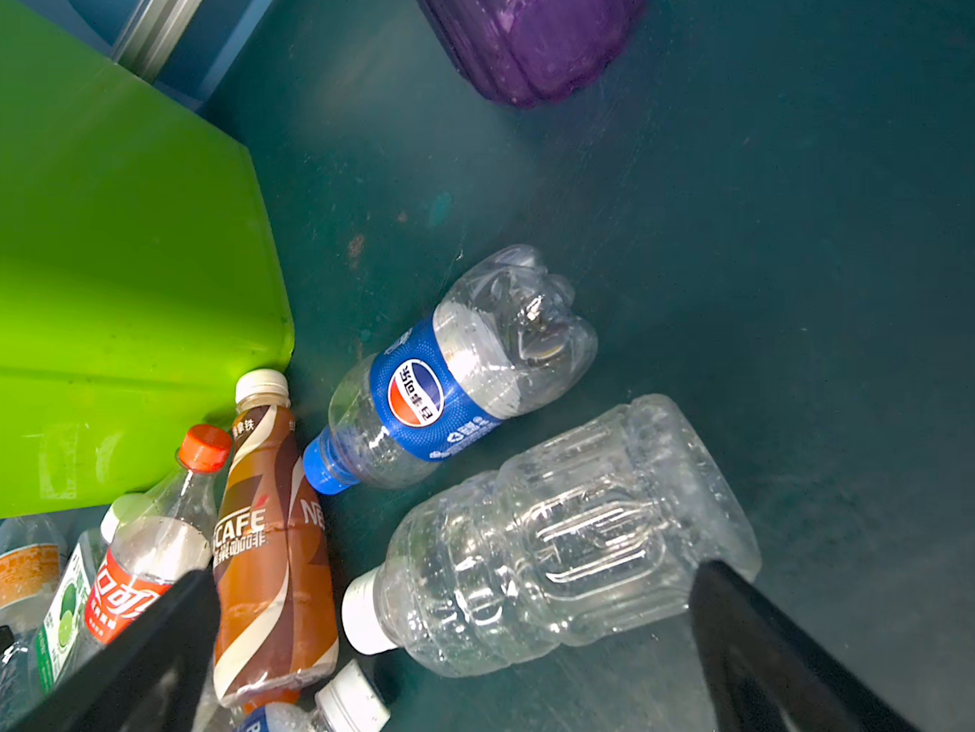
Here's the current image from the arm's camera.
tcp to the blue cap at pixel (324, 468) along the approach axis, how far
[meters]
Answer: 0.123 meters
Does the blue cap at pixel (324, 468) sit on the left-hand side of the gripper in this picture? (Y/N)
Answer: Y
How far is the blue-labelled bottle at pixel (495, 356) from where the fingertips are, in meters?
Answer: 0.099 meters
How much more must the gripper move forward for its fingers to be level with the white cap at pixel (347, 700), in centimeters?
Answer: 6.2 centimeters
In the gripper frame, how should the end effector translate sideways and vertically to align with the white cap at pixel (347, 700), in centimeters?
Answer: left 4.1 centimeters, down 15.9 centimeters
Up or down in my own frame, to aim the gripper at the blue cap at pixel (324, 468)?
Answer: down
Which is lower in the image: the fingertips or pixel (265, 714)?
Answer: pixel (265, 714)
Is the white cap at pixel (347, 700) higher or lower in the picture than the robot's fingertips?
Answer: lower
